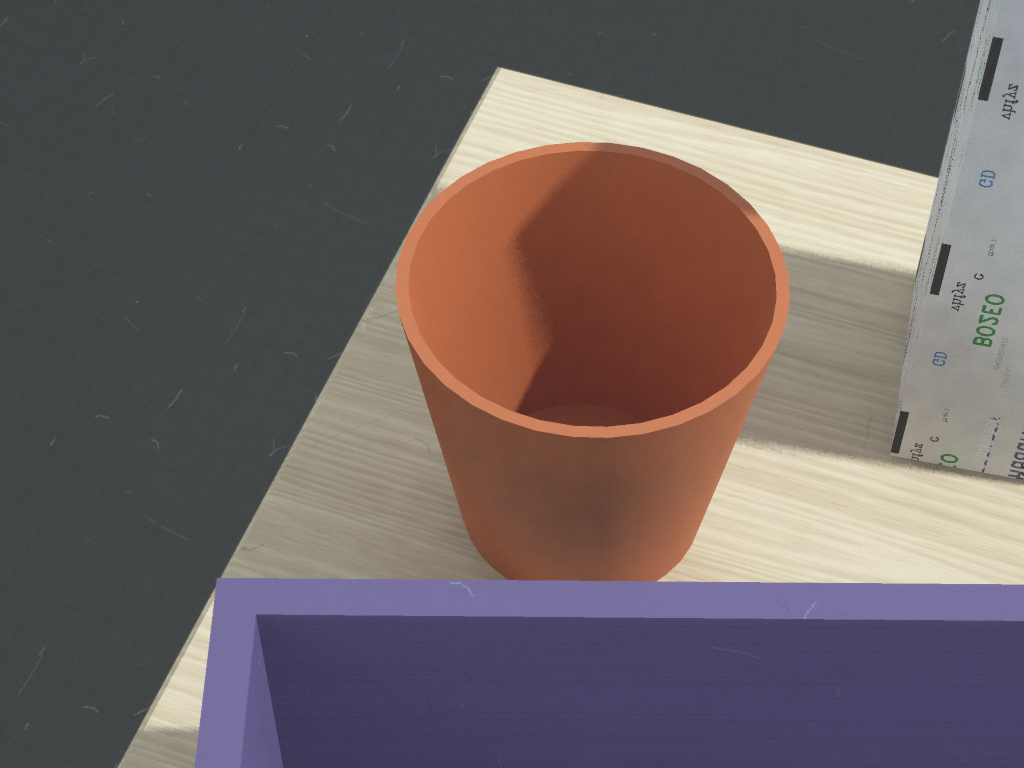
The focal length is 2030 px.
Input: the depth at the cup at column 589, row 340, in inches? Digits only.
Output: 21.0
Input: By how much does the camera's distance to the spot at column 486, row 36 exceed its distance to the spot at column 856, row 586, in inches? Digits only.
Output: 44.8
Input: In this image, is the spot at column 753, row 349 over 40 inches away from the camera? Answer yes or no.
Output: no
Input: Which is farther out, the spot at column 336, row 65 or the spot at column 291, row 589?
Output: spot at column 336, row 65
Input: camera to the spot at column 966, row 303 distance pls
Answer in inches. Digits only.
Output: 19.3
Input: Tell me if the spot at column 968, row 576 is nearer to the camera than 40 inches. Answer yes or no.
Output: yes
